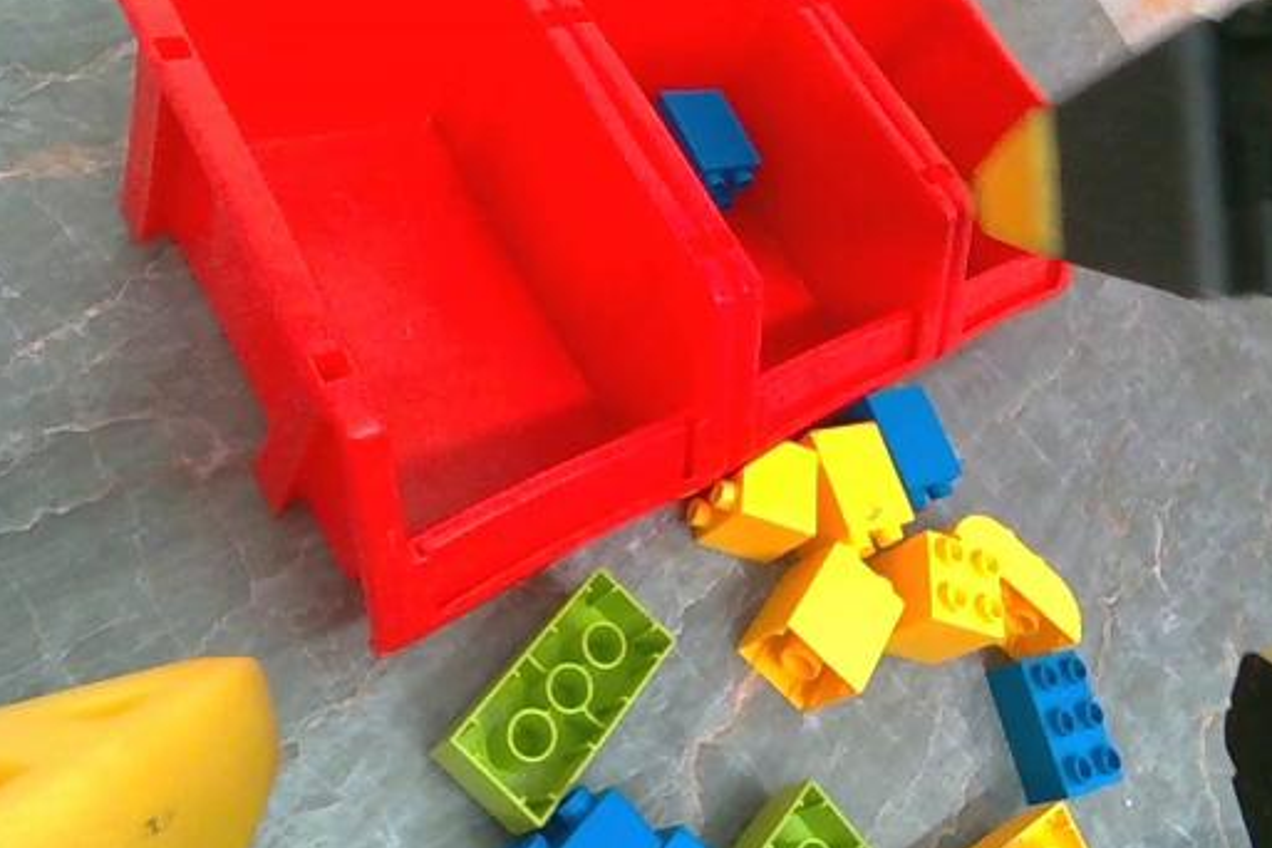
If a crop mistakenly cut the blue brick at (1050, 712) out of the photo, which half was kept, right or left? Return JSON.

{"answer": "left"}

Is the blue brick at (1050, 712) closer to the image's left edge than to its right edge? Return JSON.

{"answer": "no"}

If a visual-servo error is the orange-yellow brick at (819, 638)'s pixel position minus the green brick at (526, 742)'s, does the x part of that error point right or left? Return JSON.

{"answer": "right"}

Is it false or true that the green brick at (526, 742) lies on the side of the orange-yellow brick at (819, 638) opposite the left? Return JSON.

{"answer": "false"}

